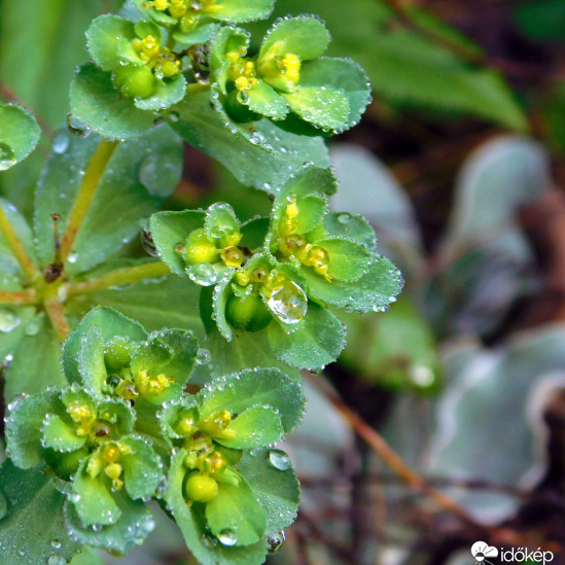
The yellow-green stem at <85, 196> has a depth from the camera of 10.4 centimeters.
